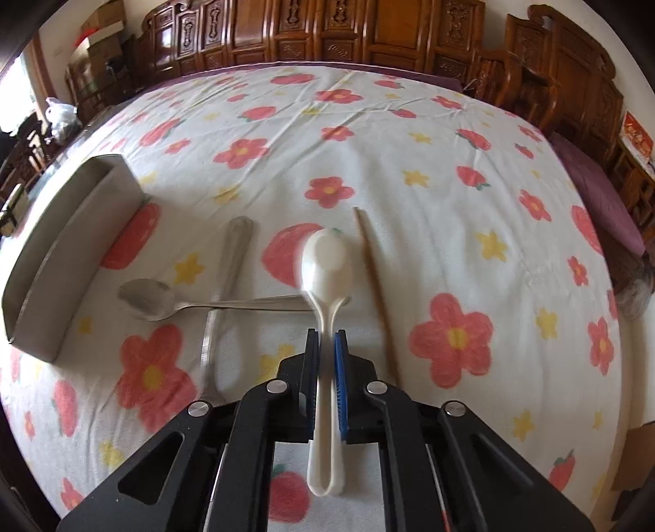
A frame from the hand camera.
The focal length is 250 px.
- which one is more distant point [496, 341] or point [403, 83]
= point [403, 83]
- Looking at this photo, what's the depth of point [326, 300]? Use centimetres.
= 12.9
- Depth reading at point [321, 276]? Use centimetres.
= 13.4
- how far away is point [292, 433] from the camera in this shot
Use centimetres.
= 6.5
